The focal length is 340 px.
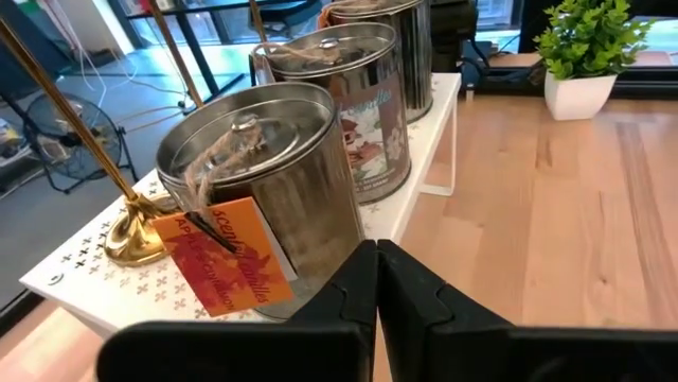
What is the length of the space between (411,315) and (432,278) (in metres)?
0.013

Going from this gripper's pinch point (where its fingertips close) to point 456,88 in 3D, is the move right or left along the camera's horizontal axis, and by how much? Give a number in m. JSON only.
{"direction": "right", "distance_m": 0.099}

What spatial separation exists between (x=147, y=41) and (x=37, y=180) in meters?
2.600

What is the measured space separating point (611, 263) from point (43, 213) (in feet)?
9.491

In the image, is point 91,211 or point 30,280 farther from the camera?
point 91,211

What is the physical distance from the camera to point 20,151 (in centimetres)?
259.8

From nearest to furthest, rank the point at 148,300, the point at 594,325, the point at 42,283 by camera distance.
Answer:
the point at 148,300 < the point at 42,283 < the point at 594,325

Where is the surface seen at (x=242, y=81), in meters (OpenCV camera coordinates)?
(-0.950, -1.072, 3.244)

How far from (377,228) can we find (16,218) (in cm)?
294.5

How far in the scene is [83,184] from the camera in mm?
2396

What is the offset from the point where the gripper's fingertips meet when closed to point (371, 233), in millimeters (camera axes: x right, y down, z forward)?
(7, 4, 94)

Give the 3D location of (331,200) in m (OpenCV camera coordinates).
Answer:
(-0.005, 0.002, 0.152)

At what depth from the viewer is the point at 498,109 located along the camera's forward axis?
55.5 cm

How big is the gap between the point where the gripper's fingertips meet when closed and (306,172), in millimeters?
46

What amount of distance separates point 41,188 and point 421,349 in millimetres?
3227

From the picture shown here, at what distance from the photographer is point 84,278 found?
0.219 metres

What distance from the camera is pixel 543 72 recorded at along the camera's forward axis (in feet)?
1.765

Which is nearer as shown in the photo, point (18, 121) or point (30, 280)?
point (30, 280)

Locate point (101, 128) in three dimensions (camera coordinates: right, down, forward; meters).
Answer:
(-1.648, -0.447, 2.321)

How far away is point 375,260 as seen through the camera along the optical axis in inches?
3.46

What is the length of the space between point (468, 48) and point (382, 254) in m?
0.623

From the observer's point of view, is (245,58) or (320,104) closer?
(320,104)

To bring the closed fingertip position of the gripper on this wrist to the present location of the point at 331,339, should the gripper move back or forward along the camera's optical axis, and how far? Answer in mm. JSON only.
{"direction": "back", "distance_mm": 75}

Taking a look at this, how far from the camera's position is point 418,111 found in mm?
284

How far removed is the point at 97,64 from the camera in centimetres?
434.5

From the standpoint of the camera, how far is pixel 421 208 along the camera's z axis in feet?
1.399

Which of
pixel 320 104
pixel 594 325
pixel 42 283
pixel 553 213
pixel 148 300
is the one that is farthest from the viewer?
pixel 553 213
